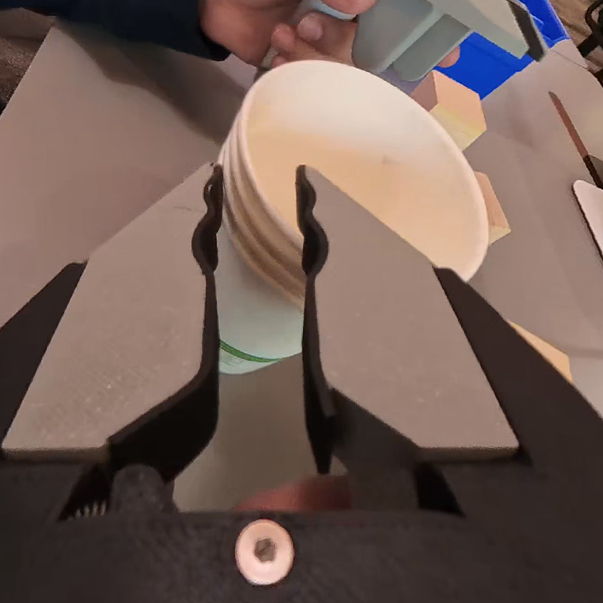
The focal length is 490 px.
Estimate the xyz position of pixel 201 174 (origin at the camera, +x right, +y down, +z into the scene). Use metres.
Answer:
(-0.026, -0.033, 0.119)

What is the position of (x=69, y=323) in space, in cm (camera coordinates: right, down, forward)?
(-3.9, 0.3, 8.0)

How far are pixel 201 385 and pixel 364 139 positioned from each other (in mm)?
130

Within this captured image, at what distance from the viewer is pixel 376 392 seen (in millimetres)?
75

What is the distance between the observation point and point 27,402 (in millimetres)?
69

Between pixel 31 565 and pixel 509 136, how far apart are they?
58.6 cm

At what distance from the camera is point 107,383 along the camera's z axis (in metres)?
0.072

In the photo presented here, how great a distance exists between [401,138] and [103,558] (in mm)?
163

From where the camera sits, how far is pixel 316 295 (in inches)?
3.51

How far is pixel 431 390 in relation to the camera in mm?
76

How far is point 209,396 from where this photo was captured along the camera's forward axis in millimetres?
75

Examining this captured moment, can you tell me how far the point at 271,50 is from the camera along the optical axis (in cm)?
27.8

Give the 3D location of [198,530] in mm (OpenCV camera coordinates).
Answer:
(-11, 23, 56)

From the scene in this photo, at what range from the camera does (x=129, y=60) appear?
30.2 centimetres

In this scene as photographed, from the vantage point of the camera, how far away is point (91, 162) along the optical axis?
255 millimetres
